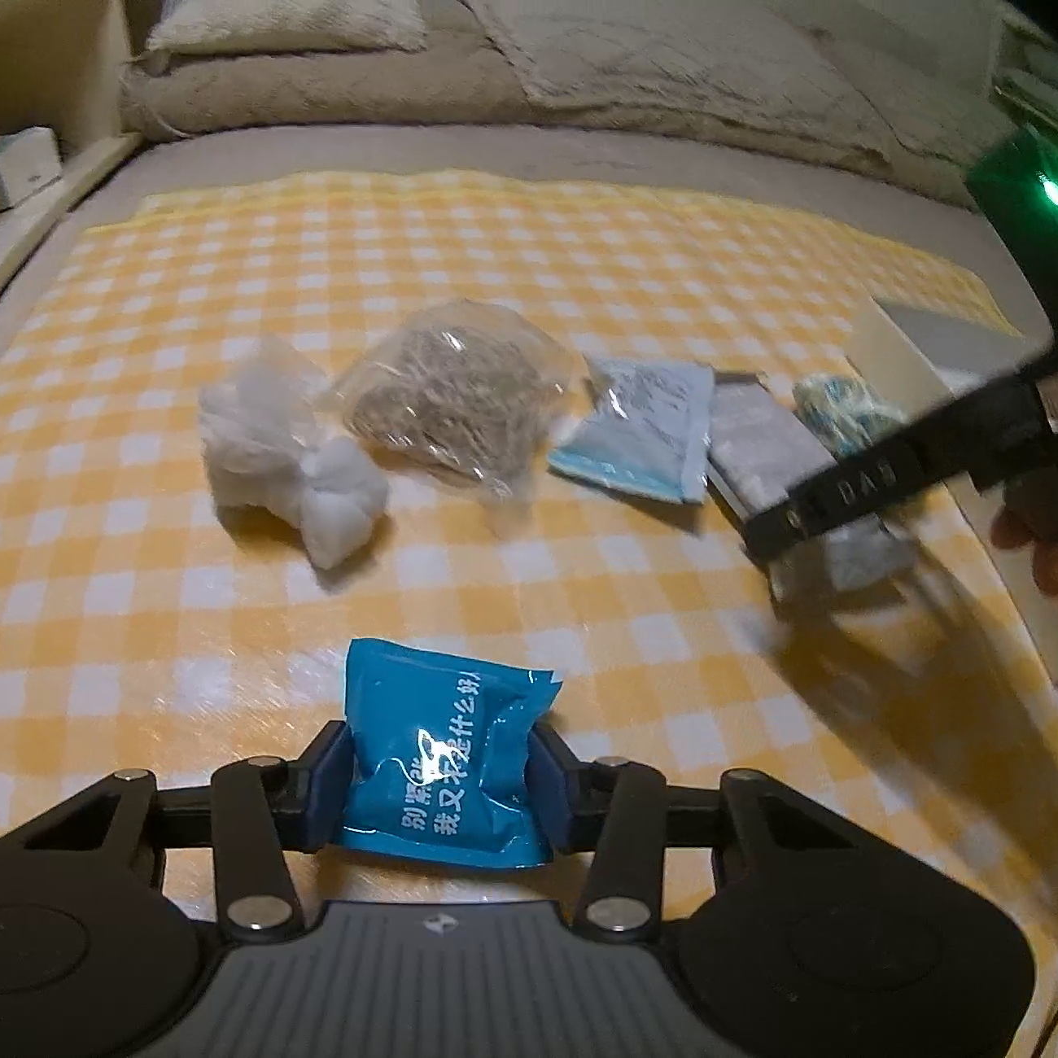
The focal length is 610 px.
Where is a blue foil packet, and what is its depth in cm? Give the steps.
Location: (440, 732)
Opposite edges: (438, 861), (454, 656)
Span in the image = sqrt((454 - 438)**2 + (861 - 656)**2) = 206 px
True span ~ 5.3 cm
Distance = focal length * true span / span in the image = 610 * 5.3 / 206 = 15.7 cm
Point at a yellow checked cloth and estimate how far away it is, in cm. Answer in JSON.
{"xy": [114, 570], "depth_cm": 20.8}
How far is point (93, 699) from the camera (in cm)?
17.8
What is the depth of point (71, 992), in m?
0.041
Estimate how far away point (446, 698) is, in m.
0.152
